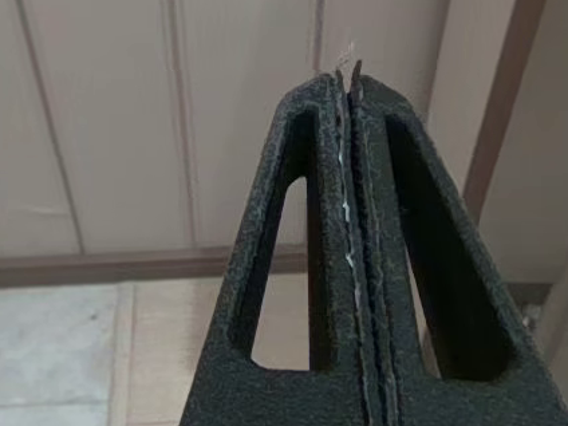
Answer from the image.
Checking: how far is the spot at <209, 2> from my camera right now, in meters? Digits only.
0.709
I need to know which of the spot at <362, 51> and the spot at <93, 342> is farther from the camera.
spot at <93, 342>
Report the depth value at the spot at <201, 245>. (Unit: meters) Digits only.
0.989
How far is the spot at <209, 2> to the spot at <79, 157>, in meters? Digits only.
0.233
